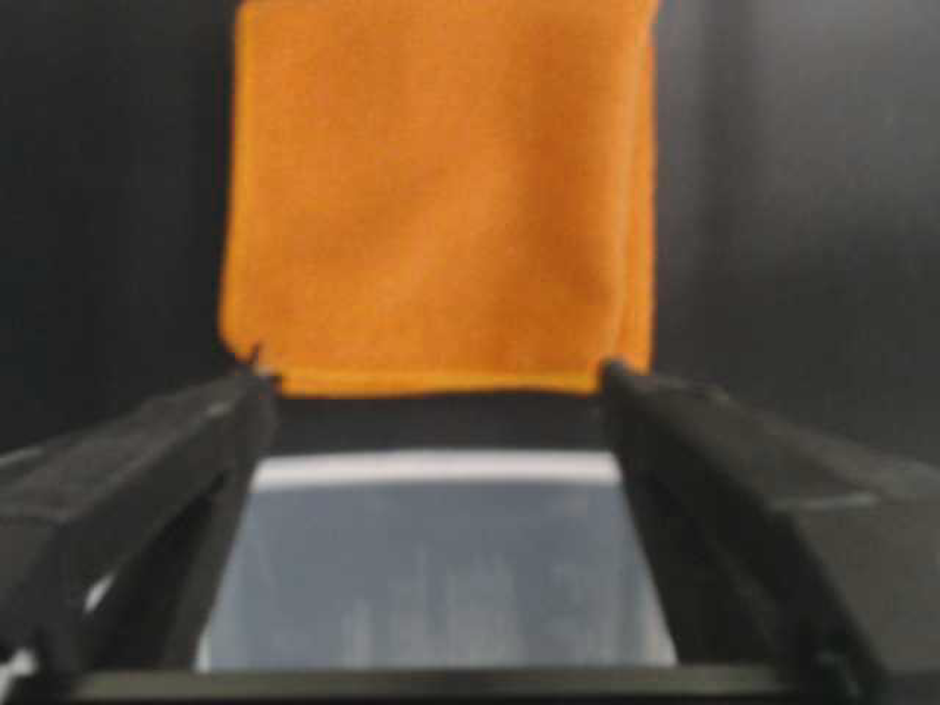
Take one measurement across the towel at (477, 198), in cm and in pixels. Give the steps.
Real span ≈ 15.8 cm
Opposite edges: (231, 198), (652, 198)
Span in the image = 652 − 231 = 421 px
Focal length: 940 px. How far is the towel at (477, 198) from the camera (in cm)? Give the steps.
Distance = focal length × real span / span in the image = 940 × 15.8 / 421 = 35.3 cm
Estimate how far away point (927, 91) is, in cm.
35.5
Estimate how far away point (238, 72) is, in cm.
35.1
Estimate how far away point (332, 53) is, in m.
0.339
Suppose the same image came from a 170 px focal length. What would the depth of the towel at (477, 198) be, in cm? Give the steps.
Distance = focal length × real span / span in the image = 170 × 15.8 / 421 = 6.4 cm
